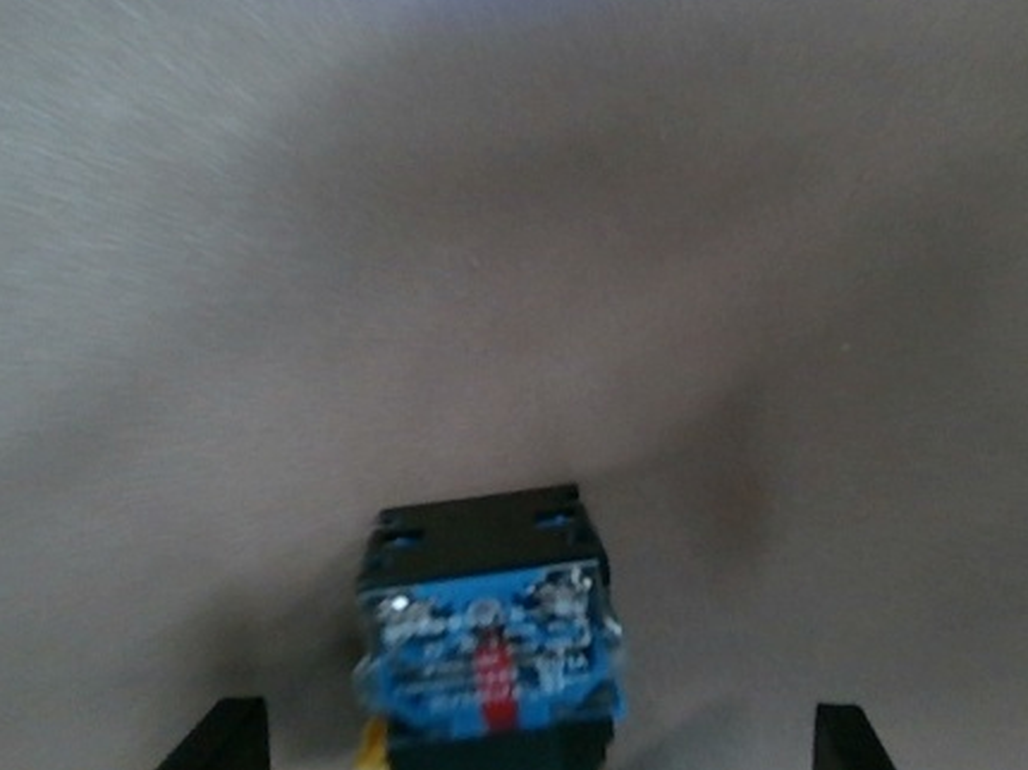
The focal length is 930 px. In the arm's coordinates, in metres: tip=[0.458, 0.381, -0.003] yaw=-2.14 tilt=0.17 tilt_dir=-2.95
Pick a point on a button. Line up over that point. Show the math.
Button: pixel (496, 706)
Where the gripper would land: (552, 725)
Offset right in the picture ≈ -0.009 m
Offset up in the picture ≈ 0.024 m
Picture right, in the arm's axes = (cos(yaw), sin(yaw)) = (cos(-2.14), sin(-2.14)) = (-0.539, -0.842)
Picture up, in the arm's axes = (-sin(yaw), cos(yaw)) = (0.842, -0.539)
Move = offset right × picture right + offset up × picture up = -0.009 × (-0.539, -0.842) + 0.024 × (0.842, -0.539) = (0.025, -0.005) m
Goal = tip + move = (0.458, 0.381) + (0.025, -0.005) = (0.483, 0.376) m
Distance to move = √(0.025² + (-0.005)²) = 0.025 m
Lined up to begin with (within 0.02 m)? 0.025 ≥ 0.02, so no
